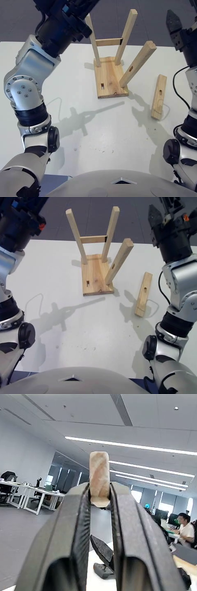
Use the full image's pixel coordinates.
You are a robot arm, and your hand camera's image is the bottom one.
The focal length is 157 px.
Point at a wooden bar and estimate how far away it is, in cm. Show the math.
Pixel: (100, 469)
Edge pixels: (99, 451), (99, 507)
Span in pixels = 507 - 451 = 56 px
True span ≈ 3.6 cm
Depth = focal length · true span / span in pixels = 157 · 3.6 / 56 = 10.1 cm
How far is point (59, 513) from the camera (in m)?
0.07
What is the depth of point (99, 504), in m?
0.10
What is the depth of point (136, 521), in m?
0.06
